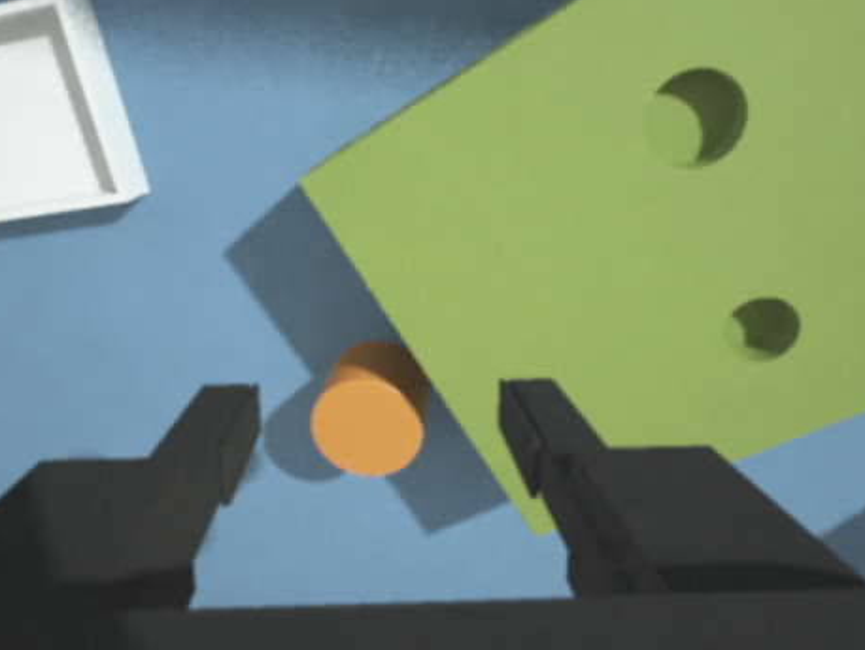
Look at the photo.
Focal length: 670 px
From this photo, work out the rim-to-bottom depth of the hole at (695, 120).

11 mm

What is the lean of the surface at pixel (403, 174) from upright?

90 deg

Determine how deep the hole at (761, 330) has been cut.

14 mm

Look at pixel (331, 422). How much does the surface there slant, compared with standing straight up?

90 deg

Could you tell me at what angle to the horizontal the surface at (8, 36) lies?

0 deg

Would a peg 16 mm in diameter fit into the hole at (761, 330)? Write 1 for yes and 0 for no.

1

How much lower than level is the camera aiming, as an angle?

65 deg

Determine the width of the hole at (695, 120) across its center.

31 mm

